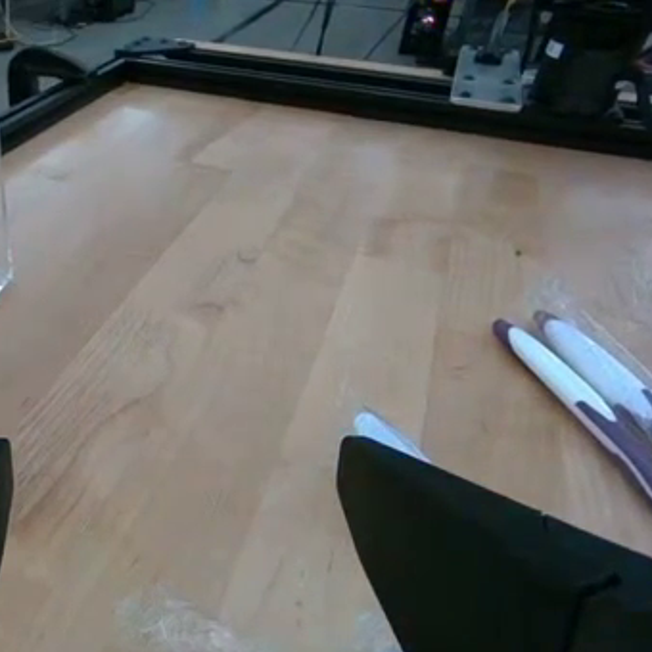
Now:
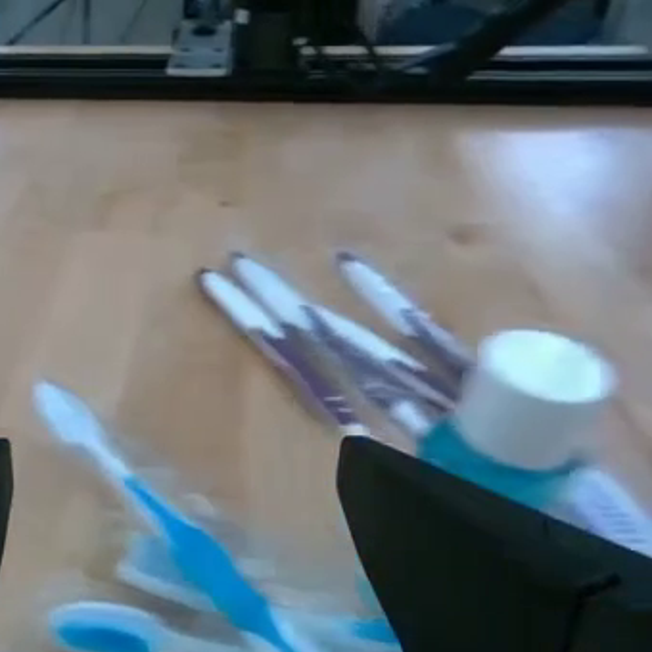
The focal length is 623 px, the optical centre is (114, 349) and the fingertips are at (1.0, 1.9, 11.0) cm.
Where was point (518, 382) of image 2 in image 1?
out of view
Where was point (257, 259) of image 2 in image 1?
[572, 324]
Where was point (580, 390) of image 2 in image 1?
out of view
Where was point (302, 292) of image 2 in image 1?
[634, 373]
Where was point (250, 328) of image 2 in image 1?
[573, 401]
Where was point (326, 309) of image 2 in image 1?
out of view
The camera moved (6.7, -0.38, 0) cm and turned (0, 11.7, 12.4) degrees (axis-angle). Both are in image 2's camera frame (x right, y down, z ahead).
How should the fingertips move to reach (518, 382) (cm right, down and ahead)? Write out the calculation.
Same point in image 1: out of view, so can't triangulate
Depth ≈ 12.1 cm
Right of the camera = (x - centre x) · depth / focal length = (518 - 114) · 12.1 / 623 = 7.8 cm
Down from the camera = (y - centre y) · depth / focal length = (382 - 349) · 12.1 / 623 = 0.6 cm
Offset = (right, down, depth) - fingertips = (7.8, 0.6, 12.1) - (1.0, 1.9, 11.0) = (6.8, -1.3, 1.1) cm
Is that point where the fingertips would close? no
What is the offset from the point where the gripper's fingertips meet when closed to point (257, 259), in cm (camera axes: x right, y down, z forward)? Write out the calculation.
Same point in image 1: (572, 324)
Lens distortion: small
Without the rotation = (572, 324) rotated by (0, -11.7, -12.4) degrees = (387, 253)
Shift in x = 387 - 257 = 130 px
Pixels from centre = 387 - 114 = 273 px
Depth = (focal length · move right - pixels from centre · move ahead) / shift = (623 · 6.7 - 273 · 0) / 130 = (4174.1 - 0) / 130 = 4174.1 / 130 = 32.1 cm
Right of the camera = (x - centre x) · depth / focal length = (257 - 114) · 32.1 / 623 = 7.4 cm
Down from the camera = (y - centre y) · depth / focal length = (259 - 349) · 32.1 / 623 = -4.6 cm
Offset = (right, down, depth) - fingertips = (7.4, -4.6, 32.1) - (1.0, 1.9, 11.0) = (6.4, -6.5, 21.1) cm
Is that point where the fingertips would close? no
